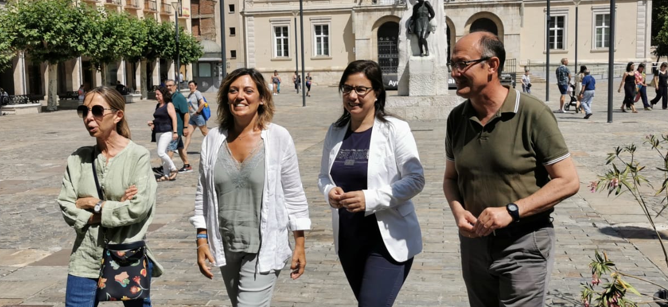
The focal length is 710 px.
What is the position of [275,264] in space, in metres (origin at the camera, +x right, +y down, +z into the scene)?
(-0.28, 0.54, 3.42)

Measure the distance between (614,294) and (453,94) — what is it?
23276 mm

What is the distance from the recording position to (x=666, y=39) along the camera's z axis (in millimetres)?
44998

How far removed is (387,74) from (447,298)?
39.6 metres

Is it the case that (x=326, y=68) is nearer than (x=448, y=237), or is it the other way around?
(x=448, y=237)

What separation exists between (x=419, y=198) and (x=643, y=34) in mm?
44250

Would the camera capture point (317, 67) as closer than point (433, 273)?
No

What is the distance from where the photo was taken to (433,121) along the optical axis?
20.2 meters

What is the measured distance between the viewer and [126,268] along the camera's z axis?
3553 mm

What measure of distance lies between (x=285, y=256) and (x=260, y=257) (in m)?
0.15

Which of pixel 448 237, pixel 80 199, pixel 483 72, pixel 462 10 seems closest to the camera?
pixel 483 72

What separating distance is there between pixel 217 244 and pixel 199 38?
67324 millimetres

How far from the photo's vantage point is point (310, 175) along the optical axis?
37.1ft

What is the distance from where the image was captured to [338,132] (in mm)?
3792

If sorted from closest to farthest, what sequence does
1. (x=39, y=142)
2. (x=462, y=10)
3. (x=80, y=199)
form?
(x=80, y=199) → (x=39, y=142) → (x=462, y=10)

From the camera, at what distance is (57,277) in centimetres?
617

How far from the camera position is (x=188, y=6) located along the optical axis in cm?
6249

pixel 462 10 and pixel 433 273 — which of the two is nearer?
pixel 433 273

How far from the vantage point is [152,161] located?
13695 millimetres

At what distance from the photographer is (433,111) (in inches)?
829

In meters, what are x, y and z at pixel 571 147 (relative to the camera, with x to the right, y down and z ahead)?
(4.67, -0.12, 13.88)

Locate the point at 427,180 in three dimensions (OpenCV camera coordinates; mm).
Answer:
(1378, 401, 10418)

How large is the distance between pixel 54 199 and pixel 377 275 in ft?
25.9
